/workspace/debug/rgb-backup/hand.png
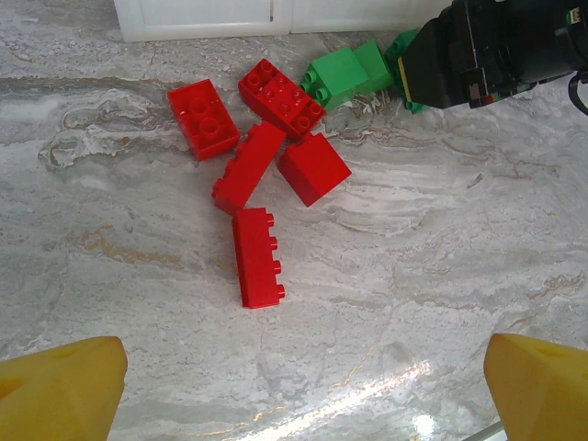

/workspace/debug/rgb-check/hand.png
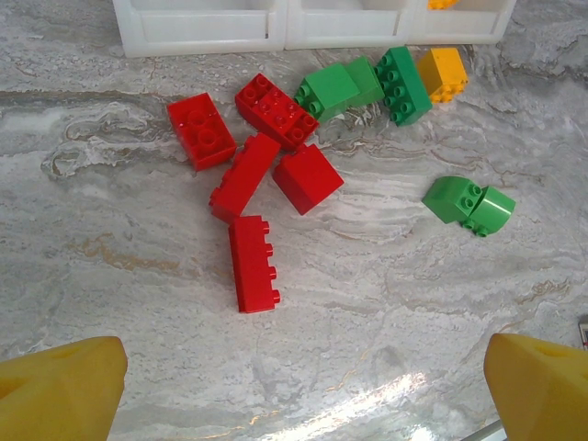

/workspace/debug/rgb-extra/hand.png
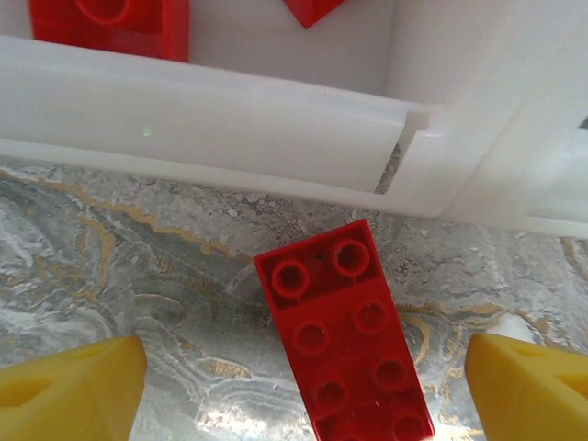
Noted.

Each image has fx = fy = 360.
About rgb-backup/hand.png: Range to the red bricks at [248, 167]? 24 centimetres.
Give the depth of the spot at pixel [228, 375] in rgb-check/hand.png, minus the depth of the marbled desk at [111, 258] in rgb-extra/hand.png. 14 centimetres.
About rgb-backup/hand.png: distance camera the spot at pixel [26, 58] 24 centimetres.
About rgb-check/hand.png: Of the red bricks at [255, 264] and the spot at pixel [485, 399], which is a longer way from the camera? The spot at pixel [485, 399].
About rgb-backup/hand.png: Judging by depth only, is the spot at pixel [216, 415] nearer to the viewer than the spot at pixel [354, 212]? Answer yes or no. Yes.
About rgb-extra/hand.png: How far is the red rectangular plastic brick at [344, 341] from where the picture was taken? 9 centimetres.
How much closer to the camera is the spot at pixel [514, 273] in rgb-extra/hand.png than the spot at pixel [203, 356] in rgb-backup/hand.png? 12 centimetres.
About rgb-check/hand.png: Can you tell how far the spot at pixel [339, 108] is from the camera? 30 centimetres.
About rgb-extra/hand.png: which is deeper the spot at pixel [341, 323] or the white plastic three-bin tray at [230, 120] The spot at pixel [341, 323].
